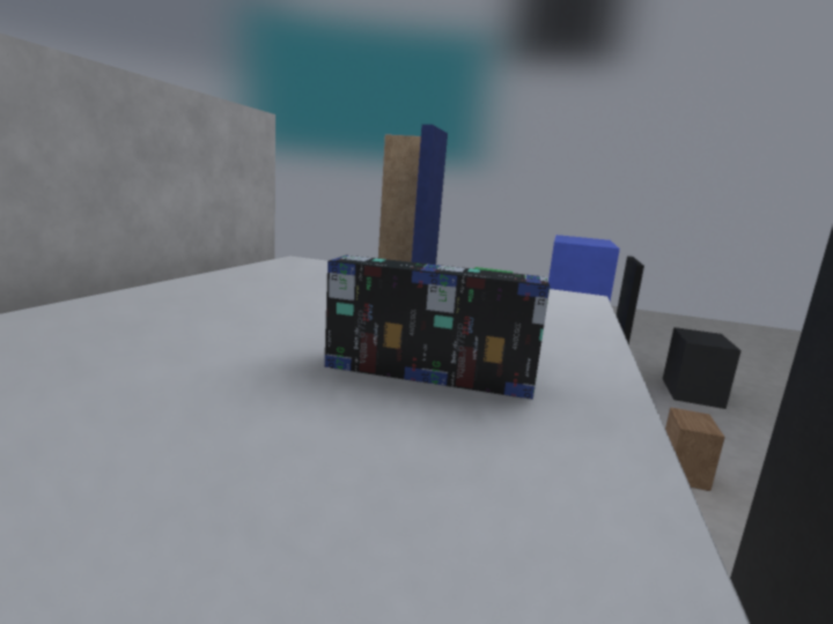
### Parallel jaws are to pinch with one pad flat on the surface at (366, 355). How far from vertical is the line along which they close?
90 deg

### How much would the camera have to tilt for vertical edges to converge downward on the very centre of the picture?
76 deg

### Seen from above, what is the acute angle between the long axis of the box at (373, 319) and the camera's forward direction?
79 deg

